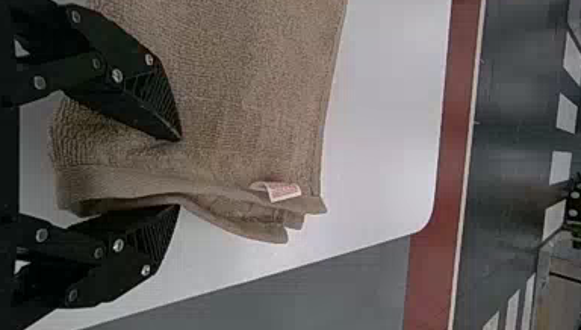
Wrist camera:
Estimate the camera's range to the spot at pixel (303, 46). [cm] 27 centimeters
Length of the straight line joining the spot at pixel (509, 271) and the spot at pixel (339, 312)? [cm] 355 centimeters
What's the distance between the spot at pixel (549, 18) and the spot at pixel (304, 38)? [cm] 558 centimeters
Depth difference? the spot at pixel (549, 18) vs. the spot at pixel (497, 182). [cm] 89 centimeters
Depth of the spot at pixel (304, 38) from the viewer? [cm] 27 centimeters
How far away from the viewer does the spot at pixel (509, 271) sit? [cm] 413 centimeters
I want to know how far the spot at pixel (339, 312) is from the camera. [cm] 171 centimeters
Tell me how far it is between the spot at pixel (303, 46) and the spot at pixel (497, 182). [cm] 378 centimeters
